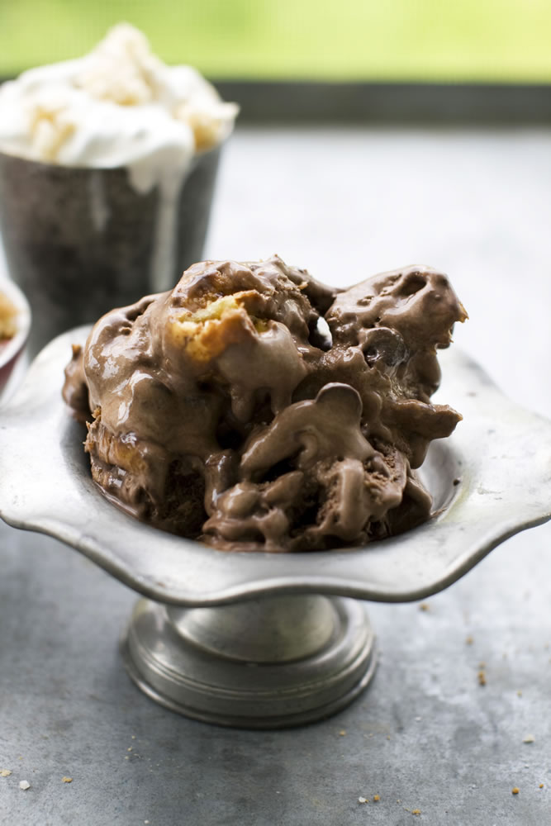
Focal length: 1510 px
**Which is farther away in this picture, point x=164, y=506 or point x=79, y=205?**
point x=79, y=205

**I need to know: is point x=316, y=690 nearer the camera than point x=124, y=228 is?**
yes

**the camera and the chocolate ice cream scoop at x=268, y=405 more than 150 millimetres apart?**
yes

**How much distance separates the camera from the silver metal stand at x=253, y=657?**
411 millimetres

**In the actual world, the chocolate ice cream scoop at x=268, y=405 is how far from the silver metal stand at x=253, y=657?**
80 millimetres

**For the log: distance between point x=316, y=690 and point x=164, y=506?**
74 millimetres

